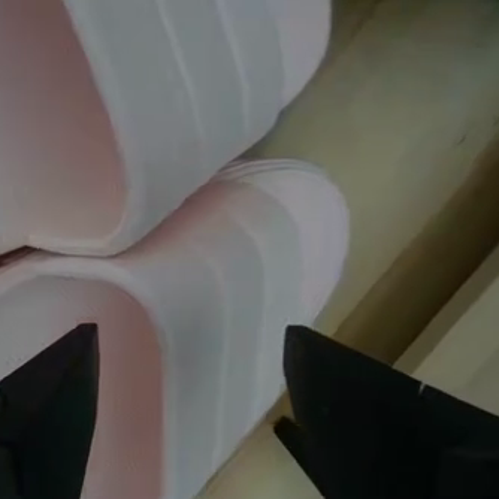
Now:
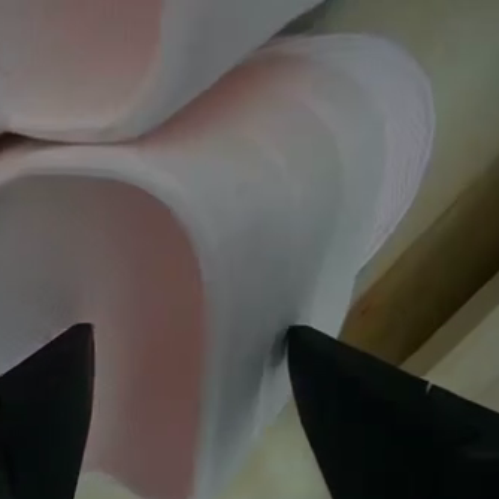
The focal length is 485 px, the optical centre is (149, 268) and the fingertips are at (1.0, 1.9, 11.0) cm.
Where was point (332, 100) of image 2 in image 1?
[259, 222]
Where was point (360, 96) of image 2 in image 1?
[281, 215]
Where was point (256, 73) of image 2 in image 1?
[204, 198]
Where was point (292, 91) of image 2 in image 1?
[231, 212]
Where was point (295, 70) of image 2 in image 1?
[234, 194]
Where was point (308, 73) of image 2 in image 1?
[244, 196]
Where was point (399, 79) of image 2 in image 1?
[312, 198]
